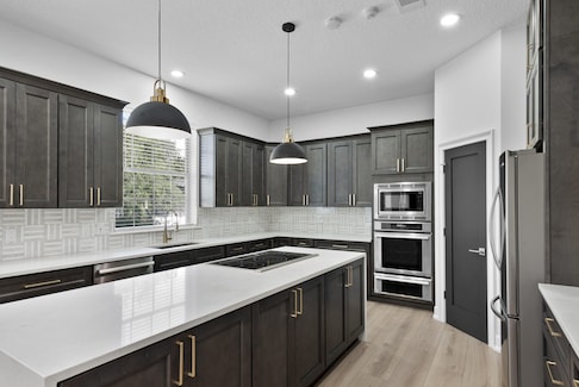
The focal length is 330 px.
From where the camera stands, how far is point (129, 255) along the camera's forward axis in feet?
10.8

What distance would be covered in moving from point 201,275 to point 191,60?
271 cm

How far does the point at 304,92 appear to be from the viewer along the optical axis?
5034 millimetres

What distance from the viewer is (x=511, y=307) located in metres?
2.22

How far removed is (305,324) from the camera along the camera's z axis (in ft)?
7.68

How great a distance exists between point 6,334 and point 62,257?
222 cm

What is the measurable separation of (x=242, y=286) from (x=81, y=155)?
2342 millimetres

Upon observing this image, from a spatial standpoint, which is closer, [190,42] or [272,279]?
[272,279]

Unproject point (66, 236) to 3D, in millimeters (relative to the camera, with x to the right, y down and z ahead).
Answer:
(-2282, 444, 3331)

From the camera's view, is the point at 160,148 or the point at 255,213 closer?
the point at 160,148

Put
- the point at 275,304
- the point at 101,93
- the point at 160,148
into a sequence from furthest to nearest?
1. the point at 160,148
2. the point at 101,93
3. the point at 275,304

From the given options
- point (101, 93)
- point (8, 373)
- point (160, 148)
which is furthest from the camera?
point (160, 148)

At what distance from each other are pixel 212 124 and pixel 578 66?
4447 mm

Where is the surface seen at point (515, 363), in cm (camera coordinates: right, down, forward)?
(153, 116, 220)

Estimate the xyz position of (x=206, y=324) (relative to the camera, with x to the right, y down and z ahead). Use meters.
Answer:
(-0.38, 0.61, 1.50)

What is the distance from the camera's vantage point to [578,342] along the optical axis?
1220 mm

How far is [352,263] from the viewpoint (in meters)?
3.08

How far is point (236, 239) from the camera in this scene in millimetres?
4933

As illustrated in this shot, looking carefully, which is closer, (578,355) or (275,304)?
(578,355)

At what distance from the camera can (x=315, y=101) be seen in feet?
18.1

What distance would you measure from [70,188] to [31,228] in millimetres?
514

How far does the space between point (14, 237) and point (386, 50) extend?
4138 millimetres

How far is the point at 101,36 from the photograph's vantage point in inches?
131
